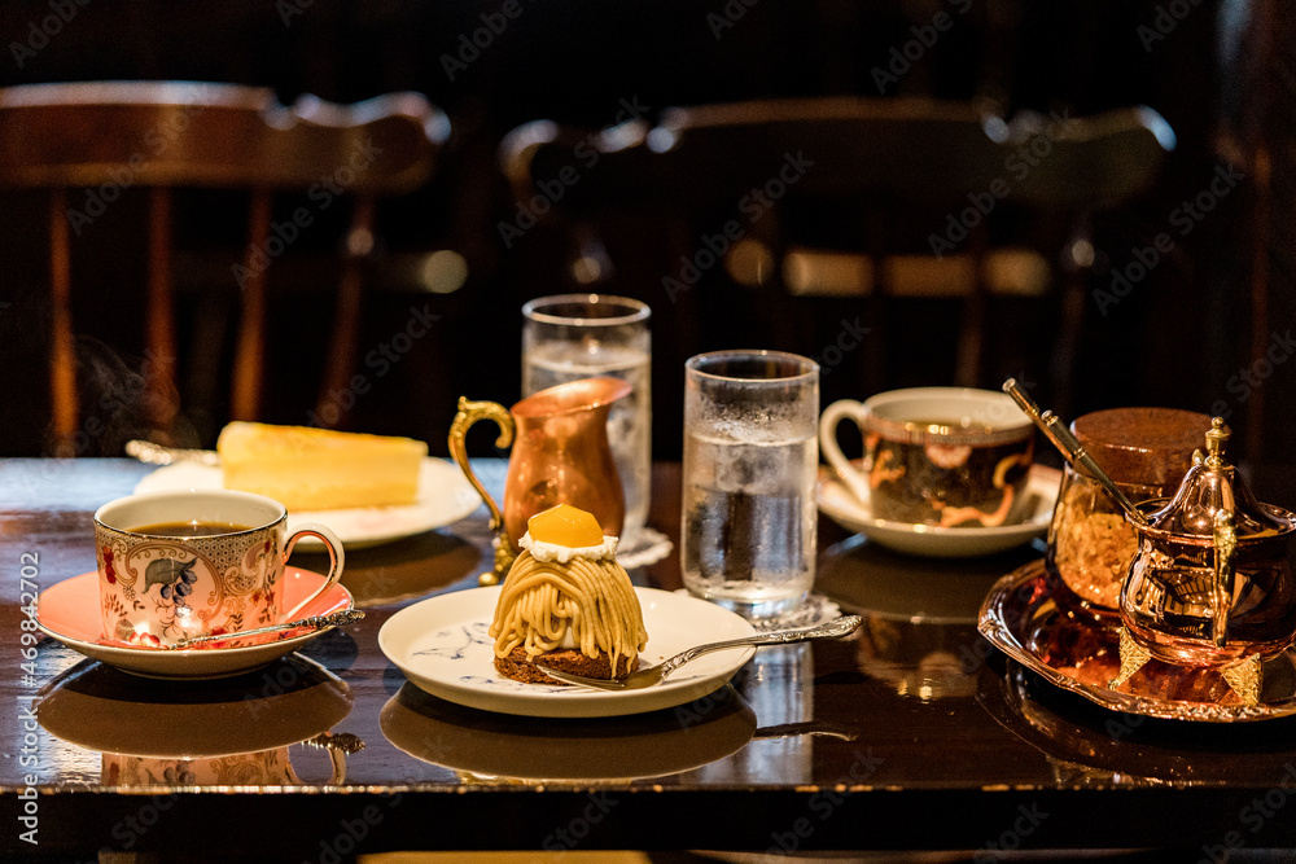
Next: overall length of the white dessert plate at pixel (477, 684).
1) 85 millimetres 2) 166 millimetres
2)
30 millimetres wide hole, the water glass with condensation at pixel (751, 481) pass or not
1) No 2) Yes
1)
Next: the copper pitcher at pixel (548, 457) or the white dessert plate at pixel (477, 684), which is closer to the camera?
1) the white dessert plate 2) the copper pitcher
1)
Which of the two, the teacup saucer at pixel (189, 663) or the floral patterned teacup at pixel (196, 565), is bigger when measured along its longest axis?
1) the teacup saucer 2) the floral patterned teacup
1)
